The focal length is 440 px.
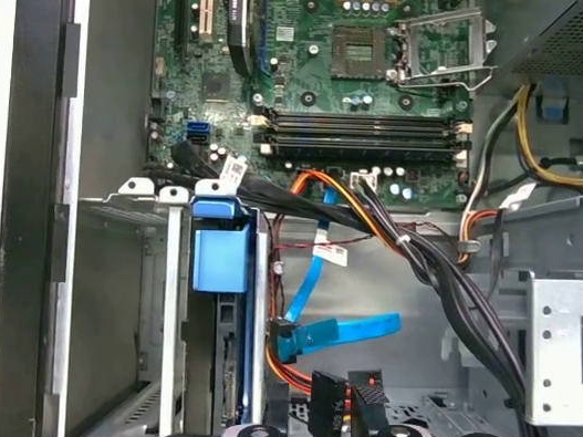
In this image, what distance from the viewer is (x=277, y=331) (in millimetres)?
245

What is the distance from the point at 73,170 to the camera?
181 mm

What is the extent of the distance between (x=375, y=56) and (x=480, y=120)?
0.318 feet

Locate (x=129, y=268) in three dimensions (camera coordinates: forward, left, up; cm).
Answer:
(31.2, 11.5, -3.6)

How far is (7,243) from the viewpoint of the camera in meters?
0.171

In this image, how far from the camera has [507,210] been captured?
0.878 ft

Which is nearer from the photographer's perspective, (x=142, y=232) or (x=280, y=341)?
(x=280, y=341)

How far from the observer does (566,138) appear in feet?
1.140

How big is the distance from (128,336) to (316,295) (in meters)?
0.142

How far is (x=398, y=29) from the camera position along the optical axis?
1.120 feet

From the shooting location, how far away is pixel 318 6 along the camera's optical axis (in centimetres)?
34.6

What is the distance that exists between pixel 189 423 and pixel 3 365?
77mm

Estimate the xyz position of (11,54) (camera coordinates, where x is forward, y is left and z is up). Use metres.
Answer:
(0.178, 0.113, 0.066)

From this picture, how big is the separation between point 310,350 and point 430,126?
0.639ft

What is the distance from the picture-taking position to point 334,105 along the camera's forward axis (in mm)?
339

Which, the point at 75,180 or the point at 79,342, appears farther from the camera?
the point at 79,342

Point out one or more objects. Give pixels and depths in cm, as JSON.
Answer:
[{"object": "disk", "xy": [231, 352], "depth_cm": 19.0}]

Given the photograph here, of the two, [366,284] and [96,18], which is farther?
[366,284]
